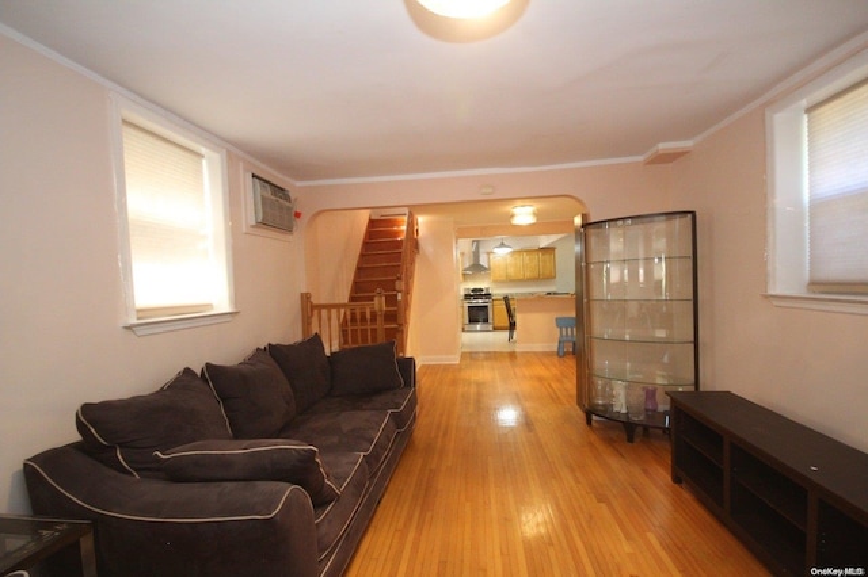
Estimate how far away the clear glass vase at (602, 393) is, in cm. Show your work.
Endpoints: (602, 378), (602, 409)
True size: about 28.8 cm
Size in pixels = 409 - 378 = 31 px
Focal length: about 360 px
Distance from the camera = focal length * true size / size in pixels = 360 * 28.8 / 31 = 334.5 cm
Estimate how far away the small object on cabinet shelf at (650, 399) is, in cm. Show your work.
Endpoints: (649, 386), (651, 412)
True size: about 21.6 cm
Size in pixels = sqrt((651 - 649)^2 + (412 - 386)^2) = 26 px
Distance from the camera = focal length * true size / size in pixels = 360 * 21.6 / 26 = 299.1 cm
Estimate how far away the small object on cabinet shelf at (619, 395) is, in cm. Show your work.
Endpoints: (619, 380), (620, 413)
True size: about 28.5 cm
Size in pixels = sqrt((620 - 619)^2 + (413 - 380)^2) = 33 px
Distance from the camera = focal length * true size / size in pixels = 360 * 28.5 / 33 = 310.9 cm
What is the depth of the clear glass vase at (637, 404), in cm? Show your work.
Endpoints: (635, 383), (636, 420)
True size: about 31.9 cm
Size in pixels = sqrt((636 - 635)^2 + (420 - 383)^2) = 37 px
Distance from the camera = focal length * true size / size in pixels = 360 * 31.9 / 37 = 310.4 cm
